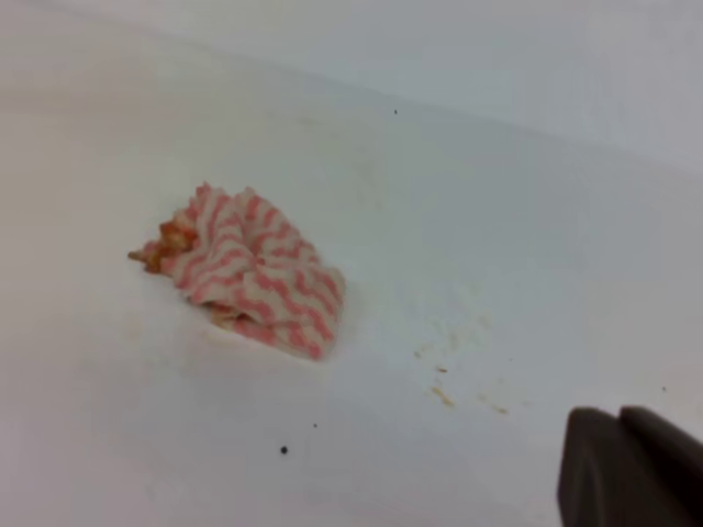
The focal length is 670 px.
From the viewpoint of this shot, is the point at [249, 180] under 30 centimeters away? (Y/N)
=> N.
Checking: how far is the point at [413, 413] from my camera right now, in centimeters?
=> 33.3 centimeters from the camera.
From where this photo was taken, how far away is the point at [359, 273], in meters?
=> Roughly 0.413 meters.
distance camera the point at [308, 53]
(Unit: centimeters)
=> Around 64.2 centimeters.
